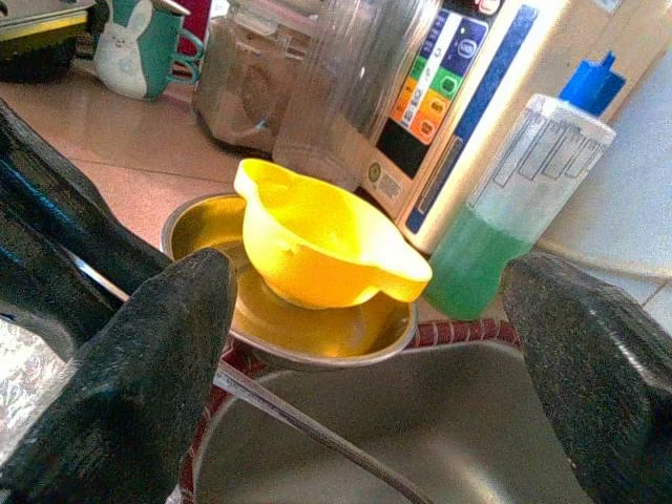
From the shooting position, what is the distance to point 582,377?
7.4cm

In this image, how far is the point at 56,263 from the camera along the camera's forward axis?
0.294 ft

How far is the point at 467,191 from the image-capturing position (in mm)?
336

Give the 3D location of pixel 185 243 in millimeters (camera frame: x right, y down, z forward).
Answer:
(-92, -3, 256)

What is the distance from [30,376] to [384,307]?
18.8cm

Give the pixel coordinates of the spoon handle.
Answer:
(316, 425)

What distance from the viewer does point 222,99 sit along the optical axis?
413 mm

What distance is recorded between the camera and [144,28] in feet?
1.368

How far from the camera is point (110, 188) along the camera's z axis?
307mm

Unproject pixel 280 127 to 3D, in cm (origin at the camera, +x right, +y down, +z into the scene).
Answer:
(-5.6, -12.1, 42.3)

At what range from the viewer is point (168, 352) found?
6.4 centimetres

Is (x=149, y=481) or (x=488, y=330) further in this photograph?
(x=488, y=330)

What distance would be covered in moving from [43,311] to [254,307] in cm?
17.6

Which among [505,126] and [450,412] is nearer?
[505,126]

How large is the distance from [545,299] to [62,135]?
1.270ft

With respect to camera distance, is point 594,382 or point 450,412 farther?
point 450,412

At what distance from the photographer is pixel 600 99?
26.8 cm

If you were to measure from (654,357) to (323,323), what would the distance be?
217mm
